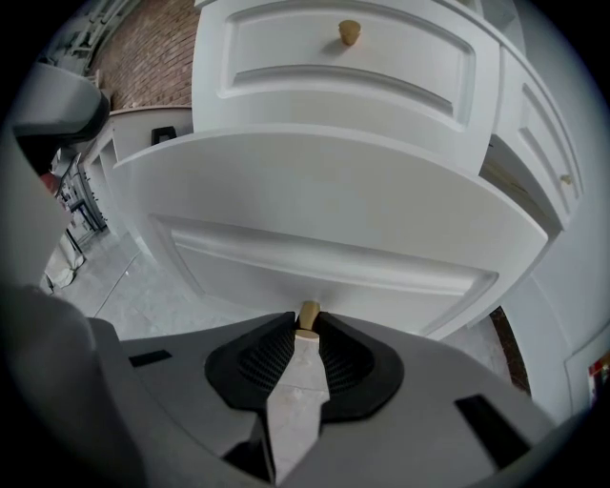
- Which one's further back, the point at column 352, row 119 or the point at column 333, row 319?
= point at column 352, row 119
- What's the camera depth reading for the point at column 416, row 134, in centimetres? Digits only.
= 11
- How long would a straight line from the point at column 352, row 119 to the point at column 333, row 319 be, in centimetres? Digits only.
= 18
